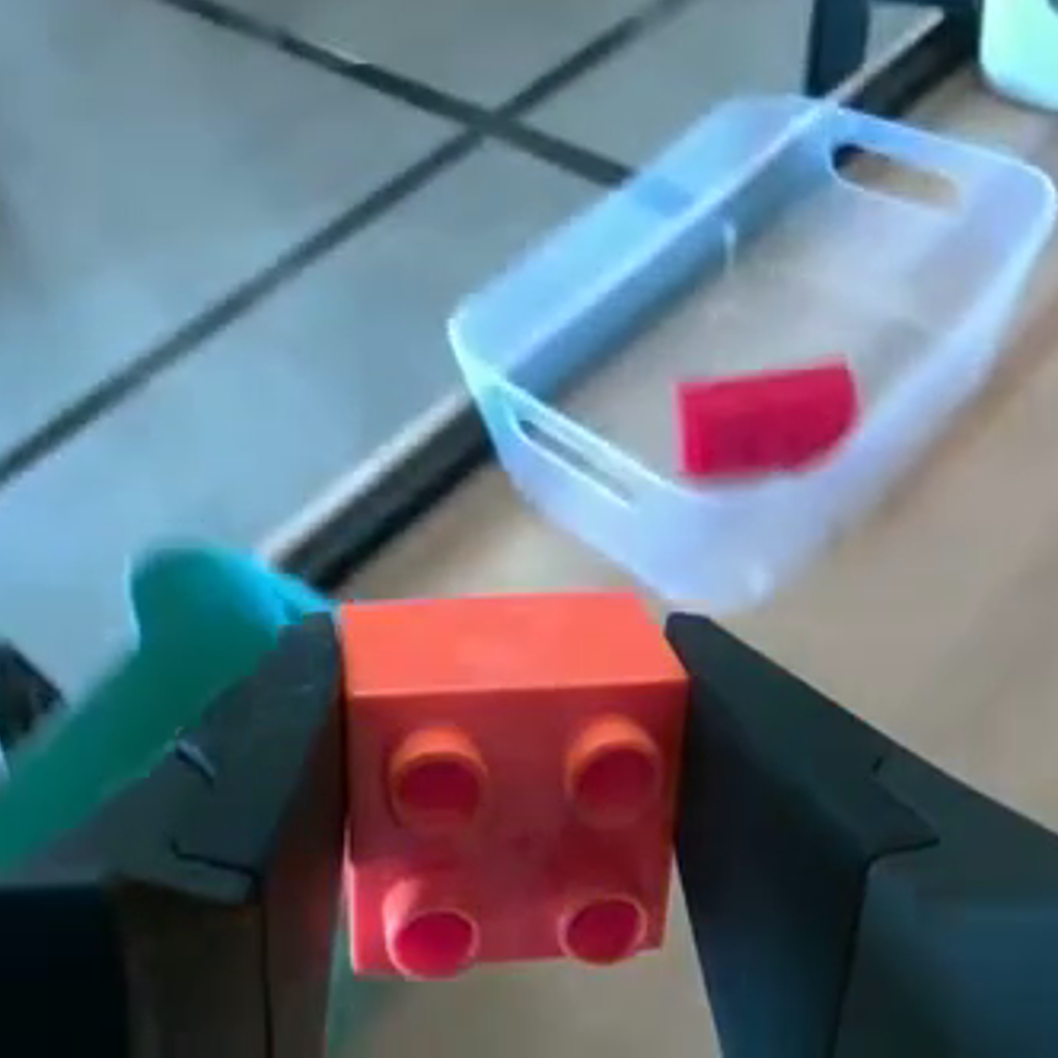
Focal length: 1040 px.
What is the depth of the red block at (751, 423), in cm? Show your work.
Real span ≈ 6.3 cm
Edge pixels: (685, 433), (855, 410)
Apparent span = √((855 − 685)² + (433 − 410)²) = 172 px
Depth = focal length × real span ÷ apparent span = 1040 × 6.3 ÷ 172 = 38.1 cm
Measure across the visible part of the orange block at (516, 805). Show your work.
Real span ≈ 3.5 cm
Edge pixels: (511, 598), (520, 958)
Apparent span = √((520 − 511)² + (958 − 598)²) = 360 px
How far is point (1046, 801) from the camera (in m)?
0.315
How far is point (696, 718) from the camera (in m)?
0.088
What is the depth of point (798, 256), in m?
0.488
